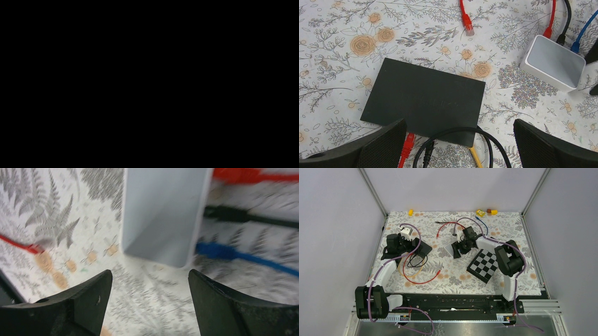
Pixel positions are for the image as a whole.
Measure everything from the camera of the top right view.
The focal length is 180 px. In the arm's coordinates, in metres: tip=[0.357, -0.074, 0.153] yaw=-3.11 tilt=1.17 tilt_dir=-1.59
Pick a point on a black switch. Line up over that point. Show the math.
Black switch: at (425, 100)
Where the gripper would land: (452, 133)
Gap right in the image: about -0.039 m
Gap up in the image: about 0.046 m
Image right, in the arm's axes = (cos(yaw), sin(yaw)) = (cos(-3.11), sin(-3.11)) = (-1.000, -0.032)
Image up, in the arm's axes = (-sin(yaw), cos(yaw)) = (0.032, -1.000)
Move = gap right * image right + gap up * image up = -0.039 * (-1.000, -0.032) + 0.046 * (0.032, -1.000) = (0.040, -0.045) m
Goal = tip + move = (0.357, -0.074) + (0.040, -0.045) = (0.397, -0.119) m
Length of the move = sqrt(0.040^2 + (-0.045)^2) = 0.060 m
Lined up before the move (within 0.02 m)? 0.060 >= 0.02, so no
